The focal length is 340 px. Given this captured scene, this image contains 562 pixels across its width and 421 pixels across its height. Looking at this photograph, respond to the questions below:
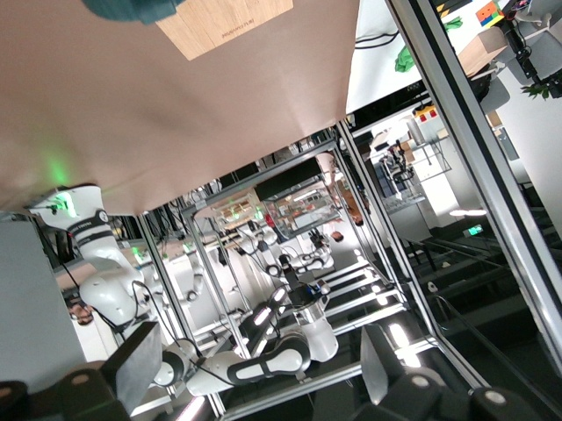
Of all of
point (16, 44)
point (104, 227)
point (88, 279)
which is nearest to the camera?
point (16, 44)

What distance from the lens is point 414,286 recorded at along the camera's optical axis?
1.63 metres

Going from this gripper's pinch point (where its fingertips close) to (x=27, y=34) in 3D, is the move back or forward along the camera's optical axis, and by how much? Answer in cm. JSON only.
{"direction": "forward", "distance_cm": 33.6}

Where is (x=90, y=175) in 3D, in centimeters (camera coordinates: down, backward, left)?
(-12.3, -108.1, 62.0)

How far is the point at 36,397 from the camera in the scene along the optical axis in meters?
0.10

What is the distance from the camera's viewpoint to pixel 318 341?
1029 mm

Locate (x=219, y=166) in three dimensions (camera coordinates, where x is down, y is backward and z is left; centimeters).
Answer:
(-22.7, -160.9, 30.5)

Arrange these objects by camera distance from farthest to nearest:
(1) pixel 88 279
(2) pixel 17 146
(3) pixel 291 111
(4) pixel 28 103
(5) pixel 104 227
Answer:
(3) pixel 291 111 → (5) pixel 104 227 → (1) pixel 88 279 → (2) pixel 17 146 → (4) pixel 28 103

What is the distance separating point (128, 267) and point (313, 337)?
669mm

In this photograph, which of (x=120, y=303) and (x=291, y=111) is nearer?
(x=120, y=303)

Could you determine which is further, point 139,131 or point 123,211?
point 123,211

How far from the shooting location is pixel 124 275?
1116 mm

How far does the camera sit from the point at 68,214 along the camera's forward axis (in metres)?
1.09

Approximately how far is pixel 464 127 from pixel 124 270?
1083 millimetres

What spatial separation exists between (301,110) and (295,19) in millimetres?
596

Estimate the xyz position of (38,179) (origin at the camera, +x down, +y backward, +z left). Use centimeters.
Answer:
(-9.9, -95.1, 69.3)

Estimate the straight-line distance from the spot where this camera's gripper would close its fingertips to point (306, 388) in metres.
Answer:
1.66

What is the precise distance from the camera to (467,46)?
1394 millimetres

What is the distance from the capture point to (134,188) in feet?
4.57

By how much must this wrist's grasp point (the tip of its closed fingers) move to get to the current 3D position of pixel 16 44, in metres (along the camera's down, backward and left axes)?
(-0.318, -0.345, 0.392)

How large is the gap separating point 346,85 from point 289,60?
0.44 metres

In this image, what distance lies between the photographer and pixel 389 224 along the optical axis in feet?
5.70

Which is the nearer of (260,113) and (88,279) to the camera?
(88,279)

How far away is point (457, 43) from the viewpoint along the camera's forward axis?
1.34 m

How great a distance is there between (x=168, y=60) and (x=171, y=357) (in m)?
0.84

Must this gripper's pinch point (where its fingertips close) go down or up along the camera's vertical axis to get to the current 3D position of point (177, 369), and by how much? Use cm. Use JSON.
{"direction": "down", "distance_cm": 41.3}

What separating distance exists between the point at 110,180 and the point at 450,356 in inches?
60.84
